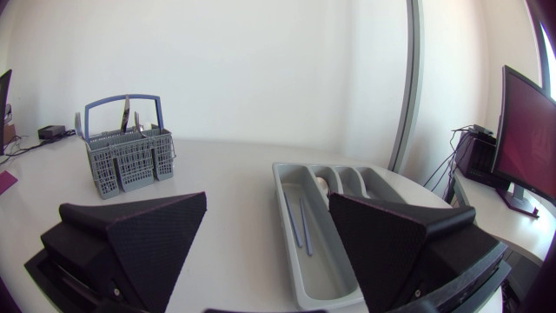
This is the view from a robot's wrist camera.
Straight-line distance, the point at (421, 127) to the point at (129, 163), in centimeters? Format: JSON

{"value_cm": 125.3}

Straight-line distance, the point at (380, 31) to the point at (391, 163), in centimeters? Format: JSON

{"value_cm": 60.2}

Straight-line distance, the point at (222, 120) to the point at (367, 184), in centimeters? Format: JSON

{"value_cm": 58.4}

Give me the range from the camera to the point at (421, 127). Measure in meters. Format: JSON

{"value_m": 0.845}

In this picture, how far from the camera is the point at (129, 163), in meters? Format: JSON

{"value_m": 0.359}

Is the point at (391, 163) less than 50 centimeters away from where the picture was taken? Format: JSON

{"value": false}

